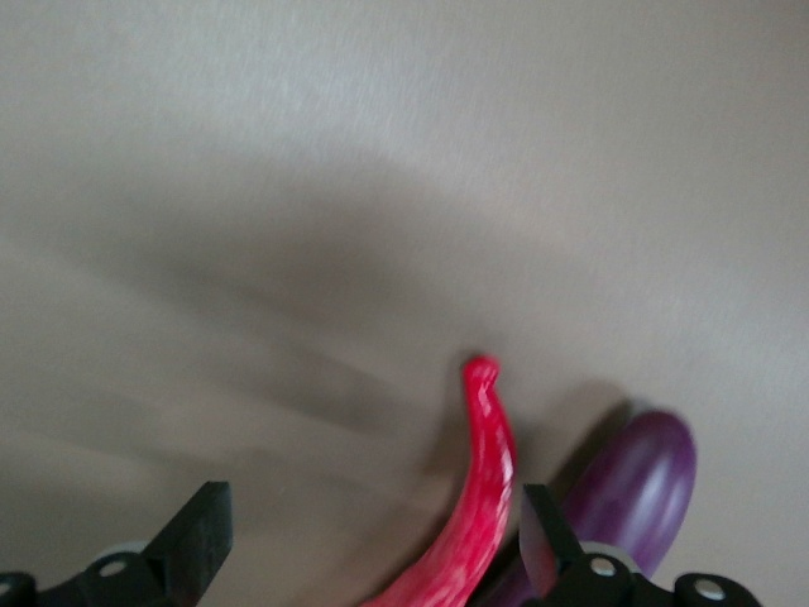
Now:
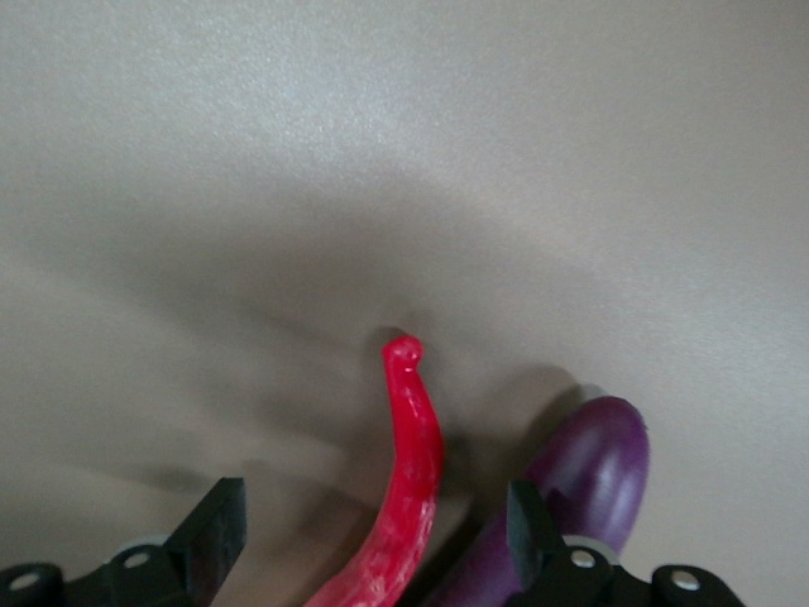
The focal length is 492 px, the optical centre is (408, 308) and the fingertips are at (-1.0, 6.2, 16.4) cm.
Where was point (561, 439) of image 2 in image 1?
[615, 449]
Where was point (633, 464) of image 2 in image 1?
[682, 475]
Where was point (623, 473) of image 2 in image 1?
[672, 483]
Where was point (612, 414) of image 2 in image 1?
[663, 427]
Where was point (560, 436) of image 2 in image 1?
[614, 447]
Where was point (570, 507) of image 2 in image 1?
[620, 514]
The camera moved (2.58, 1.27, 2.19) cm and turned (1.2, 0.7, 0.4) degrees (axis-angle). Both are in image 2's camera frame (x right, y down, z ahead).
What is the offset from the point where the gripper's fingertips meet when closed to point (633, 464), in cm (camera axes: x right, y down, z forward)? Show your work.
Same point in image 1: (682, 475)
Lens distortion: small
With the camera's turn undone = (682, 475) rotated by (-1.2, -0.7, -0.4) degrees = (677, 484)
Shift in x = 677 - 633 = 44 px
Pixels from centre = 677 - 408 = 269 px
Depth = (focal length × move right - pixels from centre × move ahead) / shift = (492 × 2.58 - 269 × 2.19) / 44 = (1269.36 - 589.11) / 44 = 680.25 / 44 = 15.5 cm
Right of the camera = (x - centre x) × depth / focal length = (633 - 408) × 15.5 / 492 = 7.1 cm
Down from the camera = (y - centre y) × depth / focal length = (464 - 308) × 15.5 / 492 = 4.9 cm
From the fingertips = (right, down, depth) - fingertips = (7.1, 4.9, 15.5) - (-1.0, 6.2, 16.4) = (8.1, -1.3, -0.9) cm
Is that point where the fingertips would close? no
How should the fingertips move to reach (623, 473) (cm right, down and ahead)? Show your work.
Same point in image 1: (672, 483)
Lens distortion: small
With the camera's turn undone = (672, 483) rotated by (-1.2, -0.7, -0.4) degrees = (668, 492)
Shift in x = 668 - 623 = 45 px
Pixels from centre = 668 - 408 = 260 px
Depth = (focal length × move right - pixels from centre × move ahead) / shift = (492 × 2.58 - 260 × 2.19) / 45 = (1269.36 - 569.4) / 45 = 699.96 / 45 = 15.6 cm
Right of the camera = (x - centre x) × depth / focal length = (623 - 408) × 15.6 / 492 = 6.8 cm
Down from the camera = (y - centre y) × depth / focal length = (473 - 308) × 15.6 / 492 = 5.2 cm
From the fingertips = (right, down, depth) - fingertips = (6.8, 5.2, 15.6) - (-1.0, 6.2, 16.4) = (7.8, -1.0, -0.8) cm
Is that point where the fingertips would close? no
